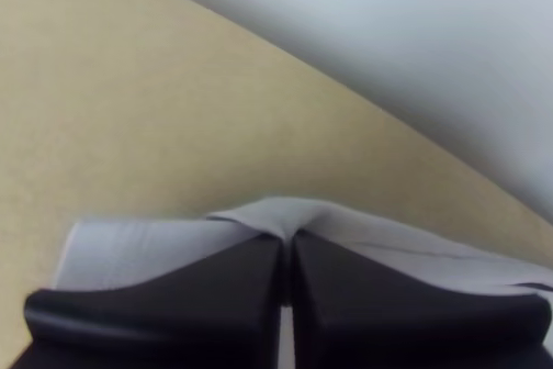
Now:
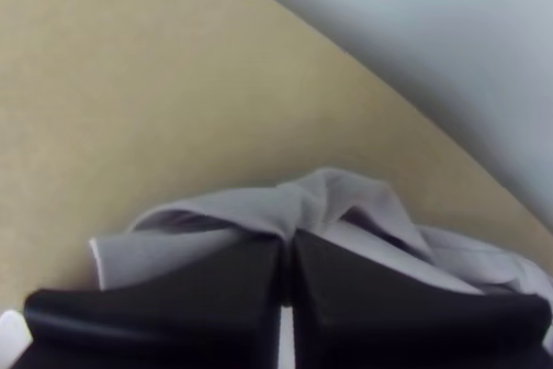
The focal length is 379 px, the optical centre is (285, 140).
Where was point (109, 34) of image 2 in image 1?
[76, 69]
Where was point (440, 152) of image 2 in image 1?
[438, 163]
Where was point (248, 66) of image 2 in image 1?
[223, 92]
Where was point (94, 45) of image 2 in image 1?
[61, 81]
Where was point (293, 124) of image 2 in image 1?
[275, 147]
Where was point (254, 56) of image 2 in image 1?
[228, 82]
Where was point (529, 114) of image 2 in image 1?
[527, 118]
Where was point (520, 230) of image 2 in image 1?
[533, 234]
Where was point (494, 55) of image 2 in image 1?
[483, 62]
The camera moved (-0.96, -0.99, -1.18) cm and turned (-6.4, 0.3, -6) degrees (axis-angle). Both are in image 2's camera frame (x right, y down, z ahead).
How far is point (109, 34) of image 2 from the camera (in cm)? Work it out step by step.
Same point in image 1: (76, 69)
Lens distortion: too large to triangulate
Depth: about 16.1 cm
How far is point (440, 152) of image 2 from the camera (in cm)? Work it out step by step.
Same point in image 1: (438, 163)
Lens distortion: too large to triangulate
Depth: about 28.3 cm
